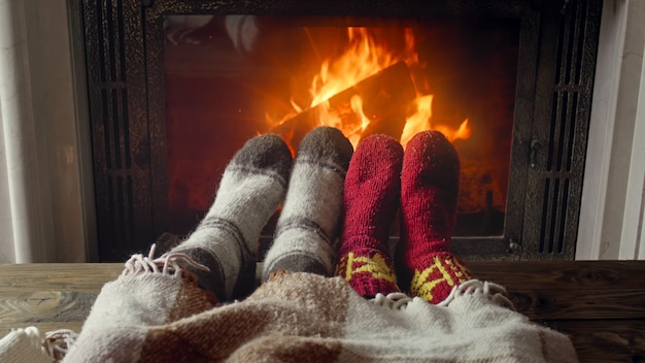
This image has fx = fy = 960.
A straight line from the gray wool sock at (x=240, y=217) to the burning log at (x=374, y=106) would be 0.54 meters long.
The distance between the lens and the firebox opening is 1.75 meters.
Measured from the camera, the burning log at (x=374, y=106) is 1.75 meters away.
